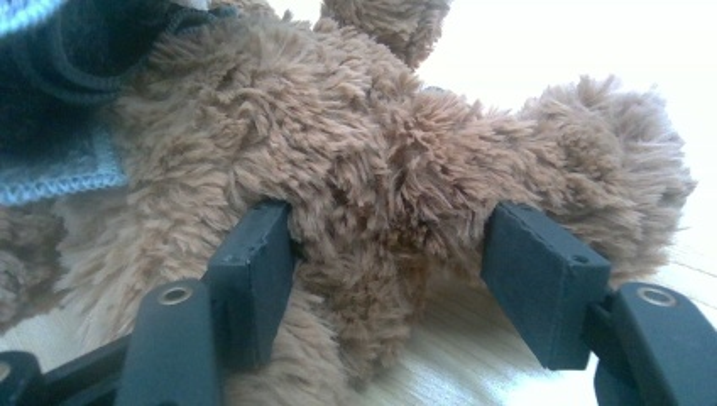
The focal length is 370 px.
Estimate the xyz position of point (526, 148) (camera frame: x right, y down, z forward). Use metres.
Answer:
(0.048, -0.016, 0.104)

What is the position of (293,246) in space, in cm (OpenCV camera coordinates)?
(-1.7, 1.2, 9.7)

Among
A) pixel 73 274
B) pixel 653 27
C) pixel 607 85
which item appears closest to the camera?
pixel 73 274

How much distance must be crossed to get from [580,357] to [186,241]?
93 mm

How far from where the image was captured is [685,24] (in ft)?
0.767

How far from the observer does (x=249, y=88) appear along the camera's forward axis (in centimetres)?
9.9

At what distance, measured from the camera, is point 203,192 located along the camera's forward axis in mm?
94

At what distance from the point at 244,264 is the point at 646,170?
113mm

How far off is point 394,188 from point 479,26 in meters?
0.241

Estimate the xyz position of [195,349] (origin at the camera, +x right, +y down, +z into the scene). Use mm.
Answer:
(-24, 22, 54)

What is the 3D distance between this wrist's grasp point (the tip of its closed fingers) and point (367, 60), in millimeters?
54

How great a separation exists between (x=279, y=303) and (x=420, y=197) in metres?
0.046

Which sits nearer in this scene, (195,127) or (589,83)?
(195,127)

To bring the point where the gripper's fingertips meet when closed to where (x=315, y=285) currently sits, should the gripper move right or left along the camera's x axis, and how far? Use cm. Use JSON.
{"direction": "left", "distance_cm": 2.0}

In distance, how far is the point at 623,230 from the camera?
0.329 ft

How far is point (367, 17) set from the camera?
0.526 ft

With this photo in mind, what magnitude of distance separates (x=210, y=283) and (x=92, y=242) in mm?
46

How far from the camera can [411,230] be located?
10.5 cm

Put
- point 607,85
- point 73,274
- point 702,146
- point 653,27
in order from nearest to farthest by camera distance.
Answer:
point 73,274 → point 607,85 → point 702,146 → point 653,27

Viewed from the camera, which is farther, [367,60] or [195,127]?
[367,60]

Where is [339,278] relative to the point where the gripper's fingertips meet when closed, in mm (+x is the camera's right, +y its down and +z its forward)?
(-14, 14, -12)

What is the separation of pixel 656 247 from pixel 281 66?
0.119m

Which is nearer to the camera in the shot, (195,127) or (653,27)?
(195,127)

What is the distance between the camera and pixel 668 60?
218mm

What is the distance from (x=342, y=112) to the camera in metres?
0.101

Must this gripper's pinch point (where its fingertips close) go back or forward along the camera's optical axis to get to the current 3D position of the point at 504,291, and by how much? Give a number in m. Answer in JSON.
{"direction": "back", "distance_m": 0.021}

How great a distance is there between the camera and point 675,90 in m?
0.202
